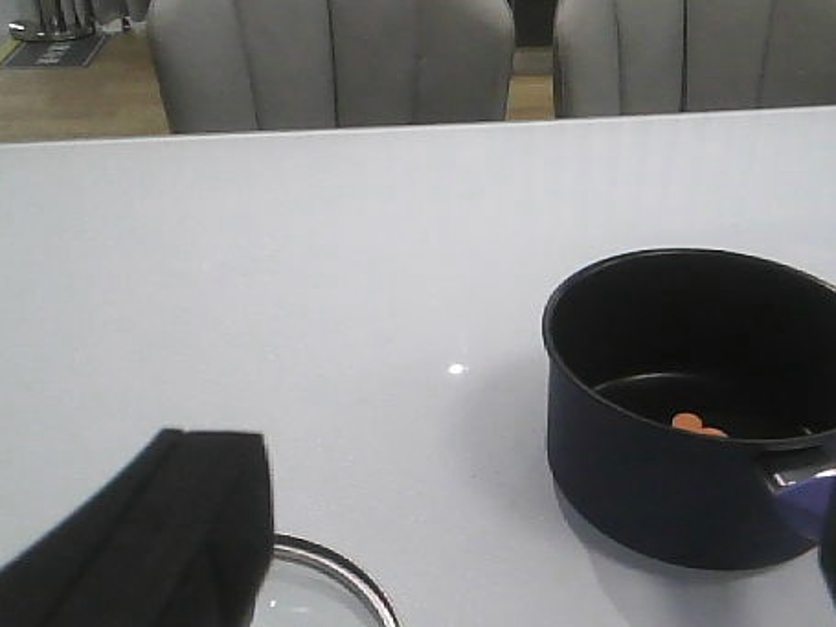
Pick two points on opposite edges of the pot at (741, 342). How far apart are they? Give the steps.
Actual size ≈ 16.9 cm
Opposite edges: (623, 543), (765, 259)
Apparent size = √((765 − 623)² + (543 − 259)²) = 318 px
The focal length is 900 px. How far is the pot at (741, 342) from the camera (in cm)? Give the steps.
Depth = focal length × actual size ÷ apparent size = 900 × 16.9 ÷ 318 = 47.8 cm
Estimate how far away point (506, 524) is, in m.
0.443
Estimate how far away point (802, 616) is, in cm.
40.0
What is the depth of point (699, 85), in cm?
140.7
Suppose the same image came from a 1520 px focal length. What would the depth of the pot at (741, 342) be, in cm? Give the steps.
Depth = focal length × actual size ÷ apparent size = 1520 × 16.9 ÷ 318 = 80.8 cm
